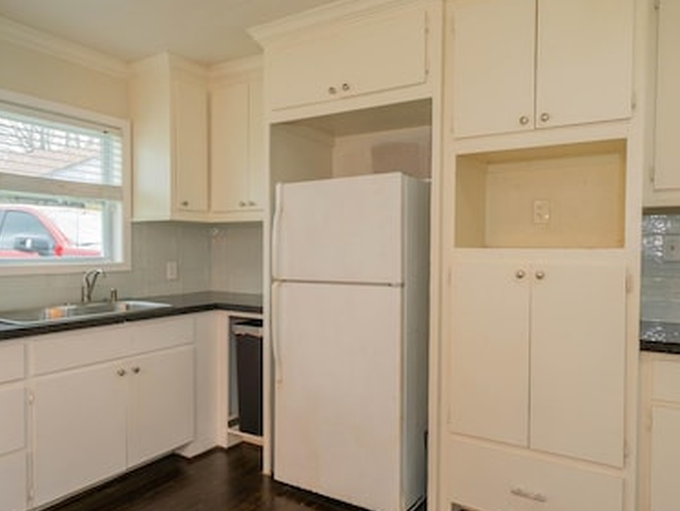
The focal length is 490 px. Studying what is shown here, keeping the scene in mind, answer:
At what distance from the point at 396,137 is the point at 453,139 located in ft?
2.37

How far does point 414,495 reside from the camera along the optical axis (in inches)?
92.1

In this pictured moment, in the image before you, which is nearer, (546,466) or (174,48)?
(546,466)

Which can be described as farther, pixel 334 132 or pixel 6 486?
pixel 334 132

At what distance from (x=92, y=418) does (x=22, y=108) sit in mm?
1717

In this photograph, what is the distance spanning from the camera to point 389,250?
220cm

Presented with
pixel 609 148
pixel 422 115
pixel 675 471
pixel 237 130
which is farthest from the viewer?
pixel 237 130

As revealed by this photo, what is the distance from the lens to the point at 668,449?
1844 millimetres

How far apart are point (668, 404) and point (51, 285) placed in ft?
10.0

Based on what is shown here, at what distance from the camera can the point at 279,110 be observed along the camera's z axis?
2588 millimetres

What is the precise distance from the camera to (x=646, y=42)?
1.83 m

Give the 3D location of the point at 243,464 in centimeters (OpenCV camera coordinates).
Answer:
(-57, 121, 282)

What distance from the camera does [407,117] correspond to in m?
2.57

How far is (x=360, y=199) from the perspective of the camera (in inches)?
89.3

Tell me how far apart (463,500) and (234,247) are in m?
2.26

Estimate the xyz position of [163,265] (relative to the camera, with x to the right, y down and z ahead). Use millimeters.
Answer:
(-1240, 71, 3370)

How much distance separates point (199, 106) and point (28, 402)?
1999 mm

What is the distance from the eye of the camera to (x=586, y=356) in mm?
1928

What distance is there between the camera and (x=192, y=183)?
3.12 m

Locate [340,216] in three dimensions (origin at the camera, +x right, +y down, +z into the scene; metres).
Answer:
(0.00, -0.19, 2.33)

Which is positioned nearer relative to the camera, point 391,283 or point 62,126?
point 391,283

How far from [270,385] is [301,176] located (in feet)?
3.95

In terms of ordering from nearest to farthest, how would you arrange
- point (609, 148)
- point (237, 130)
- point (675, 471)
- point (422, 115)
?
point (675, 471) < point (609, 148) < point (422, 115) < point (237, 130)
